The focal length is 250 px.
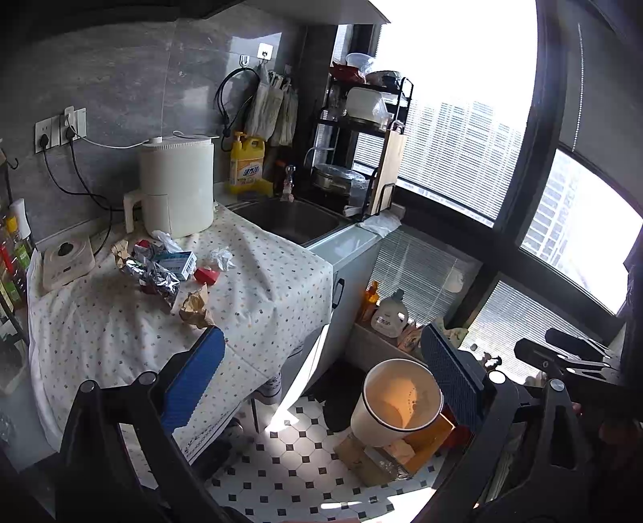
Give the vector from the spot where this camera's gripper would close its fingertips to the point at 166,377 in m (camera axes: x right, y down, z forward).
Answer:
(-0.054, 0.008, -0.063)

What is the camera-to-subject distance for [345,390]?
123.6cm

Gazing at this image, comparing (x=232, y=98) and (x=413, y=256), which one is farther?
(x=413, y=256)

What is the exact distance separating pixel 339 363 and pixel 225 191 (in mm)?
1131

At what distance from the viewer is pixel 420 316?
1109 millimetres

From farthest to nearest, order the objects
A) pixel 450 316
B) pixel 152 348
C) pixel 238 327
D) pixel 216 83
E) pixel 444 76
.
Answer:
1. pixel 450 316
2. pixel 444 76
3. pixel 216 83
4. pixel 238 327
5. pixel 152 348

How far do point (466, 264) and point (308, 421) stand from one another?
1048 millimetres

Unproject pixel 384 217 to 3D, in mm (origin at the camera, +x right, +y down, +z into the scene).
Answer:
(248, -159, 937)

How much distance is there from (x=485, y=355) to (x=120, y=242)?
135.1 centimetres

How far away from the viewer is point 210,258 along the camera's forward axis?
0.506 meters

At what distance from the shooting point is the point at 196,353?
0.275ft

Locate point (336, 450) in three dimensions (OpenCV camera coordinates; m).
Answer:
(0.073, 0.892, 0.889)

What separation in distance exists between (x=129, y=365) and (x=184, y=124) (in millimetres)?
722

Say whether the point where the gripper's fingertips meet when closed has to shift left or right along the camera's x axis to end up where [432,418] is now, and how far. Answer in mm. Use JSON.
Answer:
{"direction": "right", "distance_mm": 292}

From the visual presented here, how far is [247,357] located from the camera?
0.435m

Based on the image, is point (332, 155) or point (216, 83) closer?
point (216, 83)

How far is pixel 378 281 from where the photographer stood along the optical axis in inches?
46.72

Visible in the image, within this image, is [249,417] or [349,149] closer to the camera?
[249,417]

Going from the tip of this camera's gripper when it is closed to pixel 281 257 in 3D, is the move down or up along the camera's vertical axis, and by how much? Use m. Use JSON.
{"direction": "up", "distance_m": 0.035}

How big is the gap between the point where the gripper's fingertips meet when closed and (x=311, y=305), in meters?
0.448

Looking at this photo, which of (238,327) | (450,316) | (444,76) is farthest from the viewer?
(450,316)

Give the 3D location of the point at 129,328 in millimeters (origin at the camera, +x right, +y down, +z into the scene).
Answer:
(-337, 124, 326)

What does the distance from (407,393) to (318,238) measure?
0.585 metres

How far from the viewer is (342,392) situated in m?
1.229

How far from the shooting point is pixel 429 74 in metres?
0.717

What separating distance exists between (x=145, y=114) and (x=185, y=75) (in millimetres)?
178

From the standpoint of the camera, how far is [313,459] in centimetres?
87.6
